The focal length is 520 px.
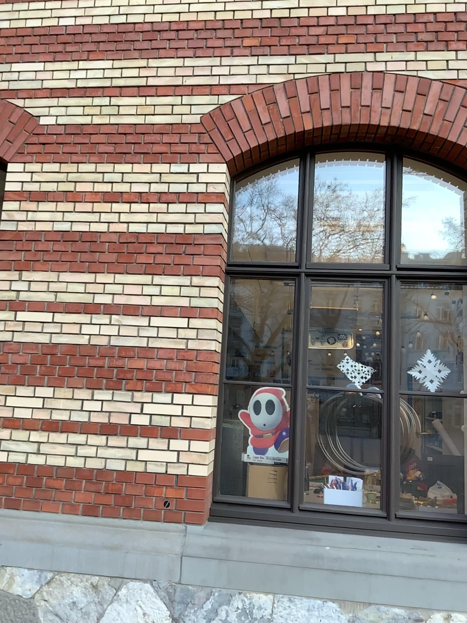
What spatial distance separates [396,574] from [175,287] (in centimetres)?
213

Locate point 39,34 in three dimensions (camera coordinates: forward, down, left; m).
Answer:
(3.83, -2.01, 1.44)

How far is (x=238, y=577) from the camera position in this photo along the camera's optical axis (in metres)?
2.96

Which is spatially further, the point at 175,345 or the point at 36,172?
the point at 36,172

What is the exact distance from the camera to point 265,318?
3572mm

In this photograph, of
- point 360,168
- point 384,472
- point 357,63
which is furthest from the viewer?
point 360,168

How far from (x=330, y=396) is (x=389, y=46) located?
2397 mm

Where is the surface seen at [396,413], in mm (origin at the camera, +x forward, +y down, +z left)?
(3328, 702, -1056)

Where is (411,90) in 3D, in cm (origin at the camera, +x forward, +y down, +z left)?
(342, -142, -118)

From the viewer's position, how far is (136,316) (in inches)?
134

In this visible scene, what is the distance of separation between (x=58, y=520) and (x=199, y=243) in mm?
1955

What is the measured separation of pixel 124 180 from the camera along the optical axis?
356 centimetres

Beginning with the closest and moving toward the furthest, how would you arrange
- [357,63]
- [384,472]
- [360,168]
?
[384,472] → [357,63] → [360,168]

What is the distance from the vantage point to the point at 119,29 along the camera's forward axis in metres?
3.74

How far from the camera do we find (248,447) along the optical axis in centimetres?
356

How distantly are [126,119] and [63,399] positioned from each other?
1.97m

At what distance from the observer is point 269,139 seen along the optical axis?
349 cm

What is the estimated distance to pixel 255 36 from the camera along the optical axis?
143 inches

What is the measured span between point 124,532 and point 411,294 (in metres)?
2.39

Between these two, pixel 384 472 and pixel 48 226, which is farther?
pixel 48 226

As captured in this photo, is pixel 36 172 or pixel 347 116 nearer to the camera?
pixel 347 116

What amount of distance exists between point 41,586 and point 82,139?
292 centimetres

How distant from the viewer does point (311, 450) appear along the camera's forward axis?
3.41m
